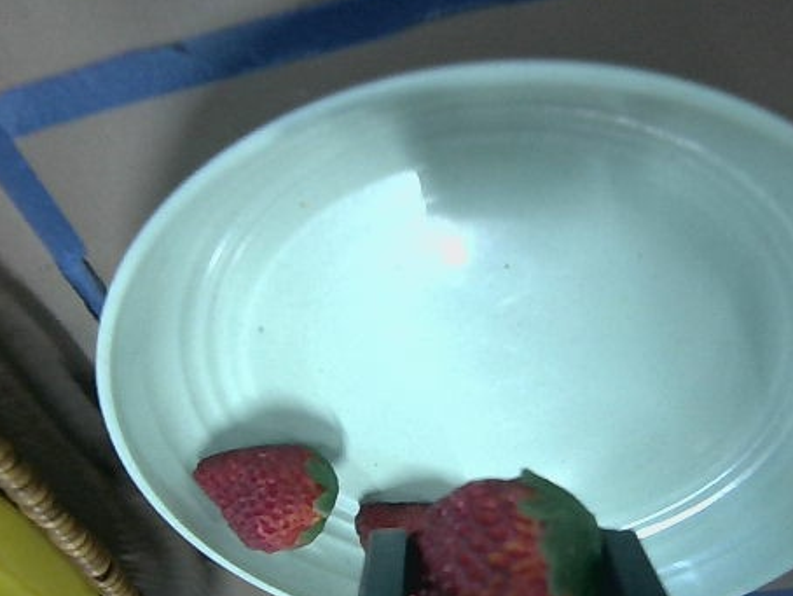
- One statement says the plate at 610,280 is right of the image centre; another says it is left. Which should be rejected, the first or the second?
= the second
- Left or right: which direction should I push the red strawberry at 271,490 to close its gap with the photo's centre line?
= right
